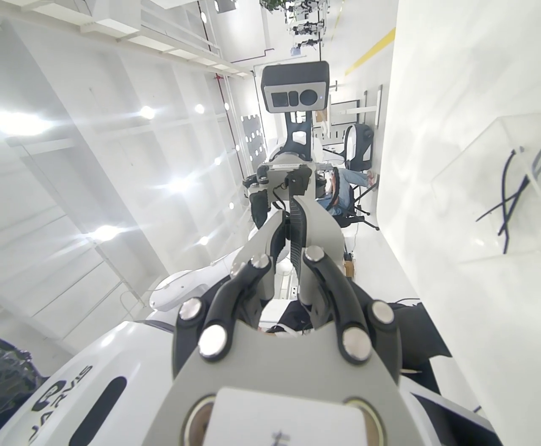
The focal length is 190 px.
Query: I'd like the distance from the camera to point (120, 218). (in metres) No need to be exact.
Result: Its depth is about 3.47 m.
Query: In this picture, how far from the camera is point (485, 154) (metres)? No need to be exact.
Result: Roughly 0.18 m from the viewpoint.
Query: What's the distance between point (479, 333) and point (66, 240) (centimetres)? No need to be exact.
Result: About 455 cm.
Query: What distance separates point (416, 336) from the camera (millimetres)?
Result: Its depth is about 637 mm.
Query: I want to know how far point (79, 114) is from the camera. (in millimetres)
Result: The depth is 2883 mm.
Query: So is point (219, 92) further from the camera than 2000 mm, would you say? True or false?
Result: True.
